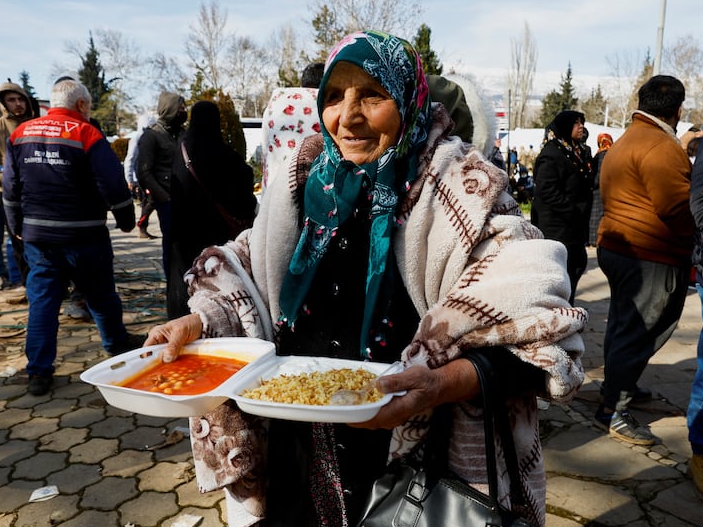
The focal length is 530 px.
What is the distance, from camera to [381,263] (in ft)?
4.54

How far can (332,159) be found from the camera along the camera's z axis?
1474mm

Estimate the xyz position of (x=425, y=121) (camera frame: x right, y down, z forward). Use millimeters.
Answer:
(207, -396, 1462)

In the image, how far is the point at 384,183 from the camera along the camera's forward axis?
138 centimetres

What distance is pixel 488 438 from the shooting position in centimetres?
120

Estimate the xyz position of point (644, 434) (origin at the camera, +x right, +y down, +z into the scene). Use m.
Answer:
(1.98, 1.16, 3.51)

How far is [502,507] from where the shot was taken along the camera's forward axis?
46.2 inches

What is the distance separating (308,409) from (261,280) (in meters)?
0.63

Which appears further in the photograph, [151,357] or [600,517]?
[600,517]

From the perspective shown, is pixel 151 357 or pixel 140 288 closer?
pixel 151 357

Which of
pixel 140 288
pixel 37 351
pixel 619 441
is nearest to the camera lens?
pixel 619 441

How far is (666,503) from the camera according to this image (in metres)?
2.88

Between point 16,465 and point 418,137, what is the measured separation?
3.44 metres

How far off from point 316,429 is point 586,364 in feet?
13.1

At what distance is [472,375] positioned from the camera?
120 cm

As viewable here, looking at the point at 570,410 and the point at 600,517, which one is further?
the point at 570,410

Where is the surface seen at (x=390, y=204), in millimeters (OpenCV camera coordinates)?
(103, -155, 1379)

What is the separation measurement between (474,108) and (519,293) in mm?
1848

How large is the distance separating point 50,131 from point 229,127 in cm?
1039

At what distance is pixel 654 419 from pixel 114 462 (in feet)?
12.5

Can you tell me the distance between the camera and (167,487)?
3143 mm

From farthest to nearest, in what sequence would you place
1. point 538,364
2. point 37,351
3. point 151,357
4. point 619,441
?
point 37,351 > point 619,441 > point 151,357 > point 538,364

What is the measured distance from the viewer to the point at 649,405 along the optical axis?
4.04m
